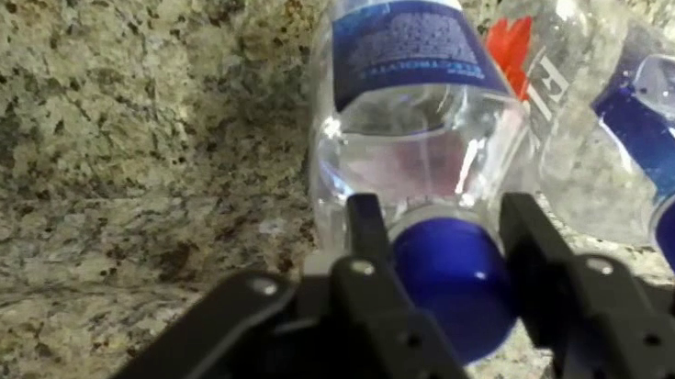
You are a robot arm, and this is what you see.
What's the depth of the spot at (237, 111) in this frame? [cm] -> 35.2 centimetres
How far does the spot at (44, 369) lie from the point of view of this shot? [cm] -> 28.3 centimetres
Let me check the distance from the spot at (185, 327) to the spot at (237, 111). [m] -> 0.253 metres
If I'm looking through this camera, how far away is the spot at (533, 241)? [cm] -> 14.5 centimetres
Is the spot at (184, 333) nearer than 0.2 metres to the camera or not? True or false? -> true
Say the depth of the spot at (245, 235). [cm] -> 34.8 centimetres
